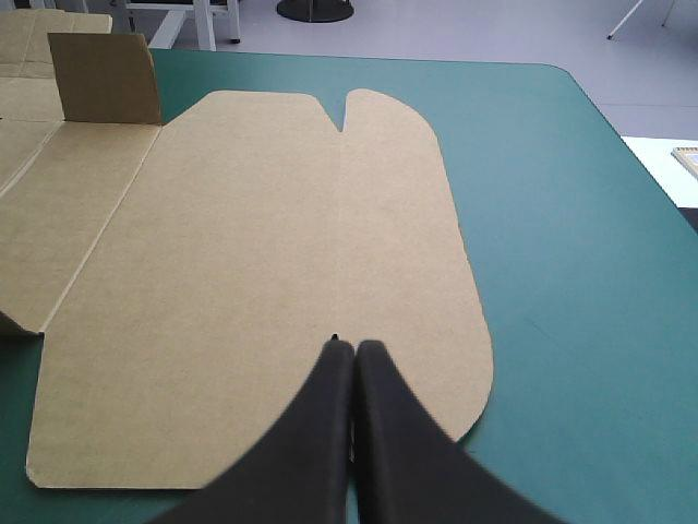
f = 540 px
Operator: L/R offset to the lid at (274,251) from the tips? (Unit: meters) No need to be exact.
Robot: 0.06 m left.
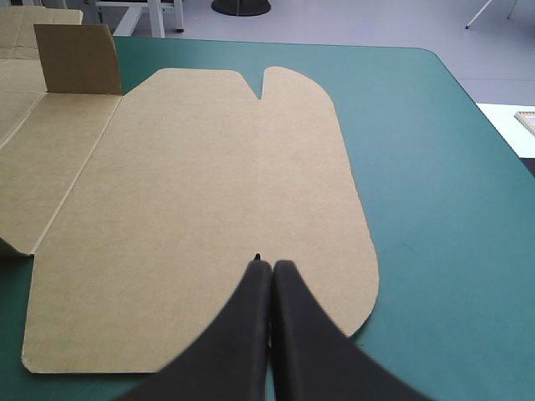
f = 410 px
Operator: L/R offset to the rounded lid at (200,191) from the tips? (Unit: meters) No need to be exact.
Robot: 0.07 m left.
